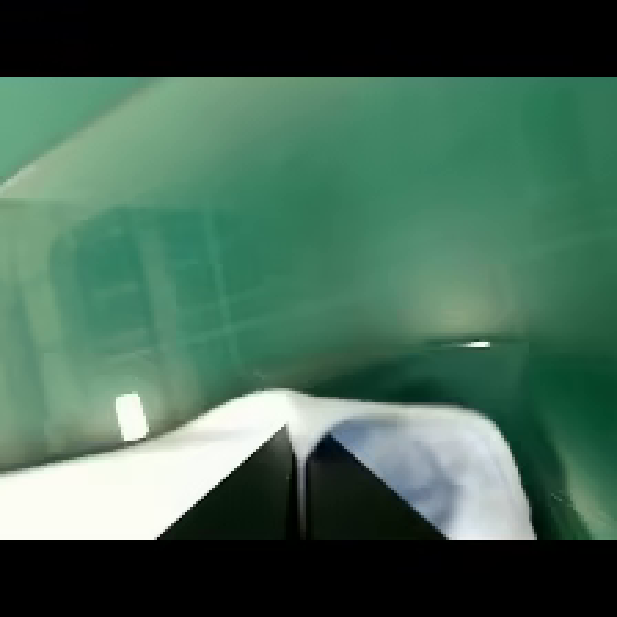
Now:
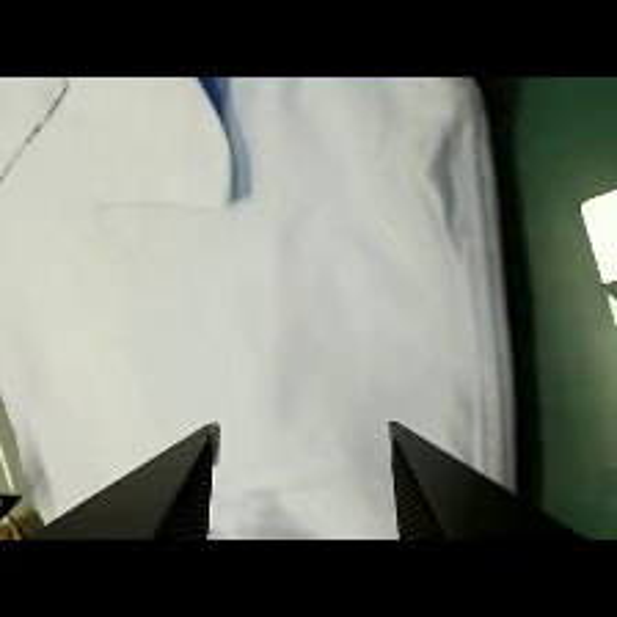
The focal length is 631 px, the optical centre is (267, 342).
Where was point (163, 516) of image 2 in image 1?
on the gripper
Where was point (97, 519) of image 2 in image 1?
on the gripper
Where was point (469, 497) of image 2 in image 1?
on the gripper
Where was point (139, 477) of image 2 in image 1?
on the gripper
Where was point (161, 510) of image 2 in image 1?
on the gripper
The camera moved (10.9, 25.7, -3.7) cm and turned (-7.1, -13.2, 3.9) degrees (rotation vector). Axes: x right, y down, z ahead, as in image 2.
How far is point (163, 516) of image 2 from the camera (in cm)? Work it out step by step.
In image 1: it moves with the camera, so can't triangulate
Depth by eye ≈ 12.2 cm
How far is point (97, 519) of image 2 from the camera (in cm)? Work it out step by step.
In image 1: it moves with the camera, so can't triangulate
Depth by eye ≈ 11.3 cm
